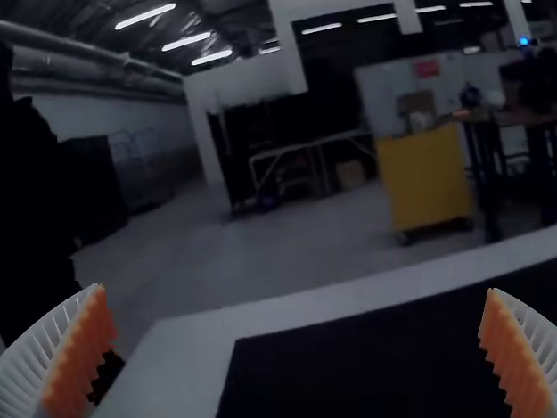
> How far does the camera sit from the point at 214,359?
902mm
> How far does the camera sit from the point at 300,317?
1018mm
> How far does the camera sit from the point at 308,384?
711mm
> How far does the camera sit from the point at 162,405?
744mm
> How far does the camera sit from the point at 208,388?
785mm
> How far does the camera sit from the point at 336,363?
760mm
